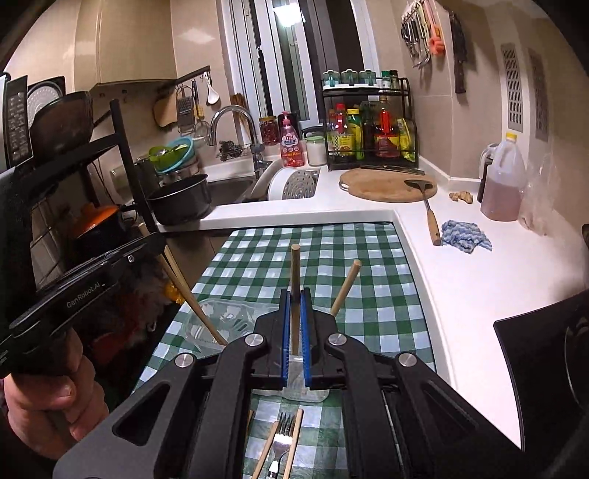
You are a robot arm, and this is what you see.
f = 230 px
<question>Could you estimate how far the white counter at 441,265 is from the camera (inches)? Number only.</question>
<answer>14.0</answer>
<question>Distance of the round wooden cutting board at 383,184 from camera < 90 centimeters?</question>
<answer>yes</answer>
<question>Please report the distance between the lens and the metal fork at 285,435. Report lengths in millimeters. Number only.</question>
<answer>211</answer>
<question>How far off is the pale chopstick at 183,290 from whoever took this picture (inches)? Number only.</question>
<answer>8.3</answer>
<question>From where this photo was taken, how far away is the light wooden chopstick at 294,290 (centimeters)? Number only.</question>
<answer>12.7</answer>
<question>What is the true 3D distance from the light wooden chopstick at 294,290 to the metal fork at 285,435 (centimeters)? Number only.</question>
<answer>23.7</answer>
